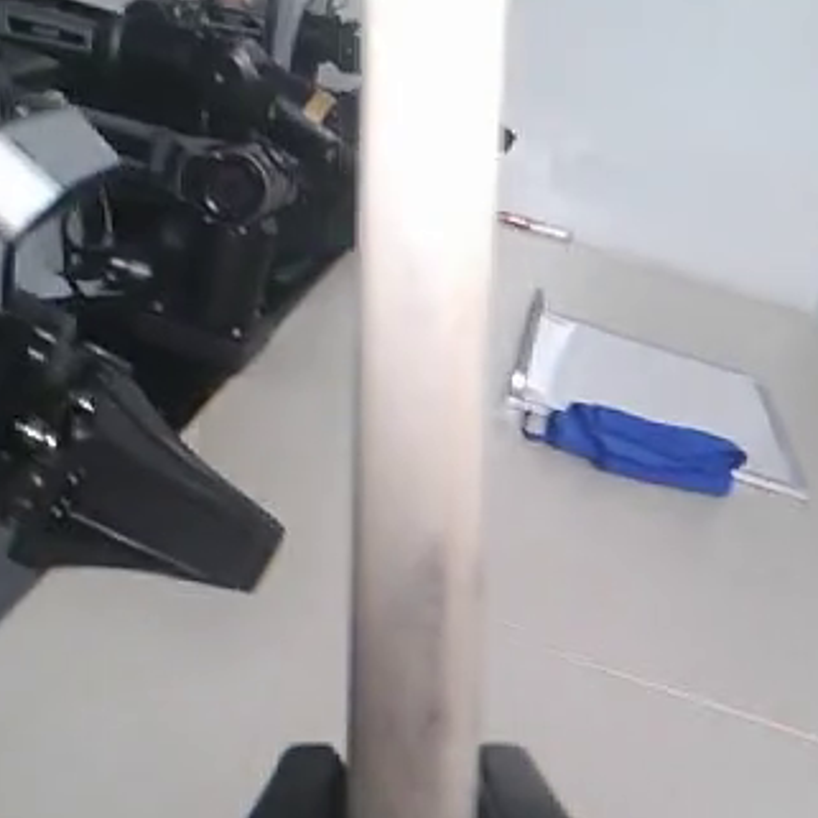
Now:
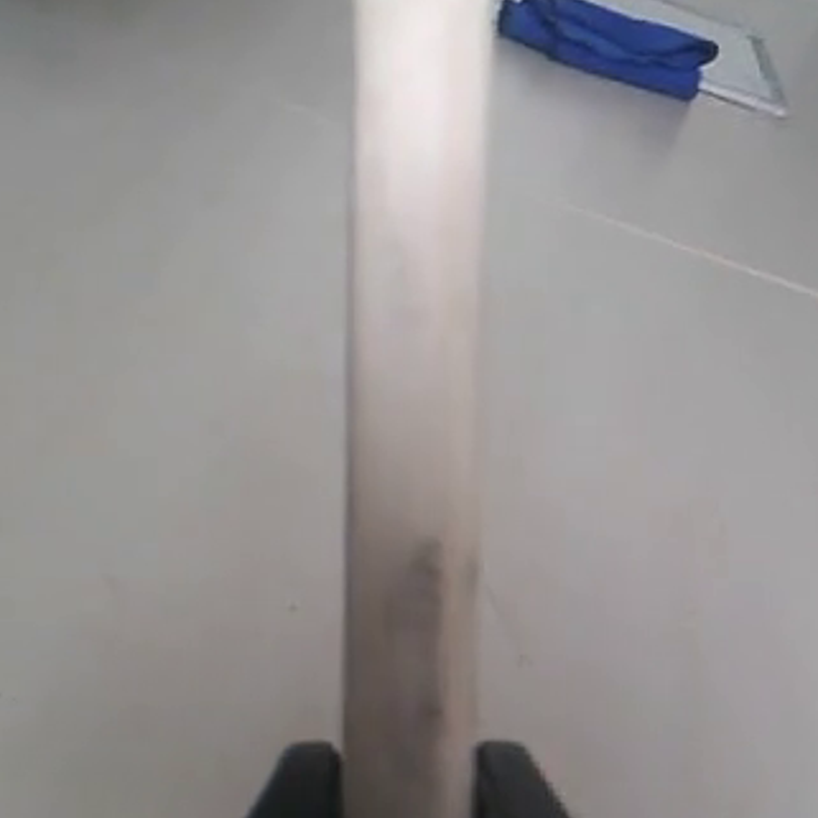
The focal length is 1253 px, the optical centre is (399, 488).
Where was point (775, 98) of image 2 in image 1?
[795, 478]
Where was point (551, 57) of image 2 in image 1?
[598, 466]
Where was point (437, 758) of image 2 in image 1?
moved
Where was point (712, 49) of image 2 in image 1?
[741, 455]
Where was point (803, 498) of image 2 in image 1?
out of view
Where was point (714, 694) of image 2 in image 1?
out of view
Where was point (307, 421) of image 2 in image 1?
out of view
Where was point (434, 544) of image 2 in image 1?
moved
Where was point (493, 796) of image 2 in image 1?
on the gripper
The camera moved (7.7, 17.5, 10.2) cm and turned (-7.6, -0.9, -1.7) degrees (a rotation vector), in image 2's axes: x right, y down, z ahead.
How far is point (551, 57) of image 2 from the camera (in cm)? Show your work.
Match in image 1: (598, 466)
Lens distortion: small
Corrected for the turn = (598, 466) rotated by (7.6, 0.9, 1.7) degrees = (624, 304)
Shift in y = 304 - 57 = 247 px
Pixels from centre = 304 - 488 = -184 px
Depth = (focal length × move down - pixels from centre × move ahead) / shift = (1253 × 17.5 - (-184) × 10.2) / 247 = (21927.5 - (-1876.8)) / 247 = 23804.3 / 247 = 96.4 cm
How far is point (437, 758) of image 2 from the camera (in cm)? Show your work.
Match in image 1: it moved, so can't triangulate
Depth by eye ≈ 9.1 cm
